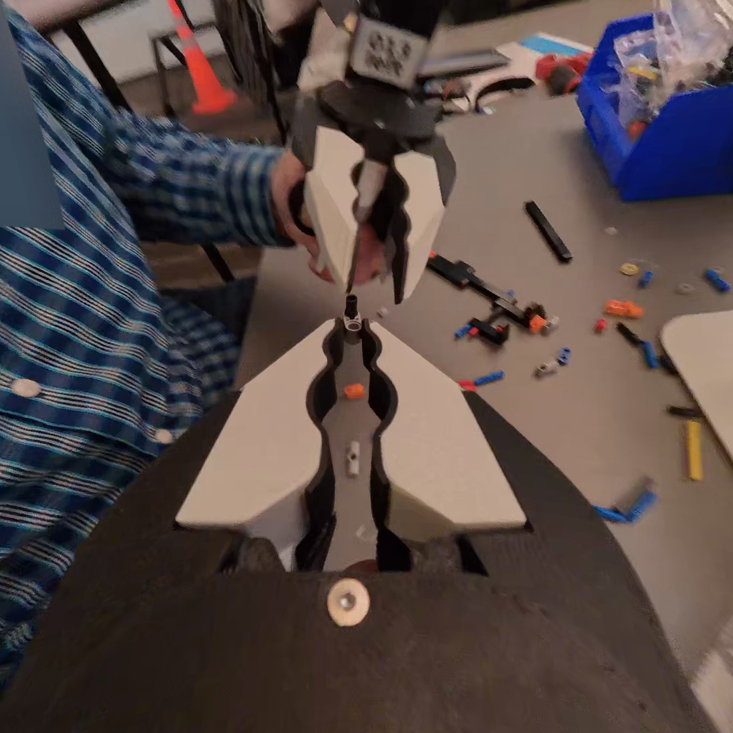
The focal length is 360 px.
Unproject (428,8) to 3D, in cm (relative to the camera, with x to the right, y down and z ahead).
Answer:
(3.1, -18.3, 17.7)

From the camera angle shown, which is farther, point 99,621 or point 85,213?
point 85,213

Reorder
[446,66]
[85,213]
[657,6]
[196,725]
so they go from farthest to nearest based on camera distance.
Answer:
[446,66] → [657,6] → [85,213] → [196,725]

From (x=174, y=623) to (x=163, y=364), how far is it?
0.234 m

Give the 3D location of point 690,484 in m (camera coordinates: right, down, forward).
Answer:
(0.198, 0.072, 0.229)

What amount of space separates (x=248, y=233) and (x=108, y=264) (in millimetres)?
125

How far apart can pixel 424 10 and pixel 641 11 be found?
911 millimetres

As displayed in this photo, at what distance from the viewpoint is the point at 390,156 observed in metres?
0.209

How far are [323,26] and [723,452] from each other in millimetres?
1557

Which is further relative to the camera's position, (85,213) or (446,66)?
(446,66)

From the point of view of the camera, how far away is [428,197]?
18.3 cm

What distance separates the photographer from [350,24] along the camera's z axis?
2.272 feet

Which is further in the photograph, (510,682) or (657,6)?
(657,6)

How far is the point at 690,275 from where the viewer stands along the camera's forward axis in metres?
0.315

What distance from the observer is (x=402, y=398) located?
9.3 cm

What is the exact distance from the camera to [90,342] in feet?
0.674

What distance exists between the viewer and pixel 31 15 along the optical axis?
1.443ft

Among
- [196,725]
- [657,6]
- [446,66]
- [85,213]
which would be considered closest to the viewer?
[196,725]

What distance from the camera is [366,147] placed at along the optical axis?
0.205m

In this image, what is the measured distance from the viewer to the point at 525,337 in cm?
30.9

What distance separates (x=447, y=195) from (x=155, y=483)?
0.185m

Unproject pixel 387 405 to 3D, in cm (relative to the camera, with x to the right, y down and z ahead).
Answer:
(0.6, 1.1, 10.1)
